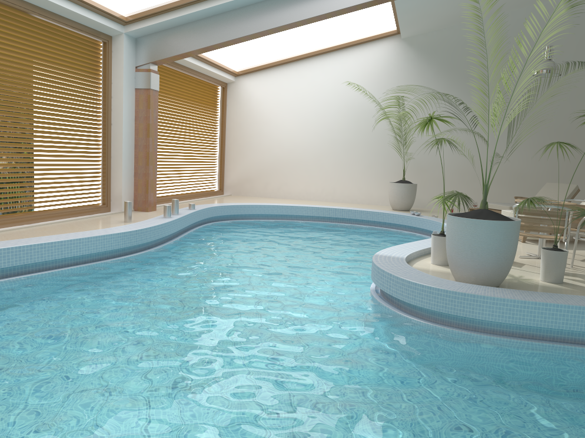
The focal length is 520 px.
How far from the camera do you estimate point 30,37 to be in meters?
7.45

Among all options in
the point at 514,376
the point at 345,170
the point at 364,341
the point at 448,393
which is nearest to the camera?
the point at 448,393

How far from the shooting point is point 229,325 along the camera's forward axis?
420 cm

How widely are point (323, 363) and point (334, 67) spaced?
1094 cm

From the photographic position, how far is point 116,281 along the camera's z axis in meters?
5.43

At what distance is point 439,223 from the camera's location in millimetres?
9449

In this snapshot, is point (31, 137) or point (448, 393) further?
point (31, 137)

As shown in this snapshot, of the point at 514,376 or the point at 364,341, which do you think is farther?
the point at 364,341

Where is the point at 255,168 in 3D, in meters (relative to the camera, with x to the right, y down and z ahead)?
(-1.01, -1.37, 14.09)

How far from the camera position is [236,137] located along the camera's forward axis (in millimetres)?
14132

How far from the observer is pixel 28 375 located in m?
3.11

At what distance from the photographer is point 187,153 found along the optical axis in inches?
496

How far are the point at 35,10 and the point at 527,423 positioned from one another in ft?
24.8

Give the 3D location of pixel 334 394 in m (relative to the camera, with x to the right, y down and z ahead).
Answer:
(0.25, 1.03, 3.06)

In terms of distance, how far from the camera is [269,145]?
13927mm

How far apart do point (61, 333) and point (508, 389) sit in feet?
10.2

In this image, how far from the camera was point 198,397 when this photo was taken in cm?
294

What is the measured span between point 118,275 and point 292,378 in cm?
311

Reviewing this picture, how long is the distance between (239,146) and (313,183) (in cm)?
229

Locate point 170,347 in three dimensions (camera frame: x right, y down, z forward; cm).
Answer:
(-86, 90, 366)

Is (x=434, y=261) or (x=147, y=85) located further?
(x=147, y=85)

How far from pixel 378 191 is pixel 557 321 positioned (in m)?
9.38

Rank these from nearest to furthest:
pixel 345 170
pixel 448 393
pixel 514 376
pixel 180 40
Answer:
pixel 448 393
pixel 514 376
pixel 180 40
pixel 345 170
